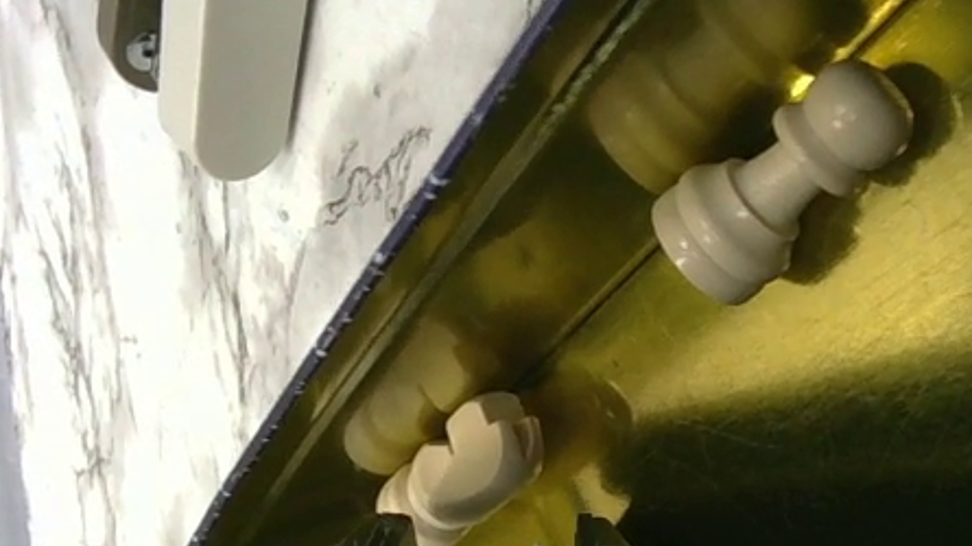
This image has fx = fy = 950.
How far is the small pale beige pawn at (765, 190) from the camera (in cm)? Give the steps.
Actual size: about 2.8 cm
Endpoints: (683, 272), (881, 75)
Apparent size = sqrt((881 - 683)^2 + (272 - 75)^2) = 279 px
Depth = focal length * actual size / apparent size = 950 * 2.8 / 279 = 9.5 cm
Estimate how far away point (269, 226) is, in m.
0.220
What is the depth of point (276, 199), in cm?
21.5
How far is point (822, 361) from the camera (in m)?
0.116
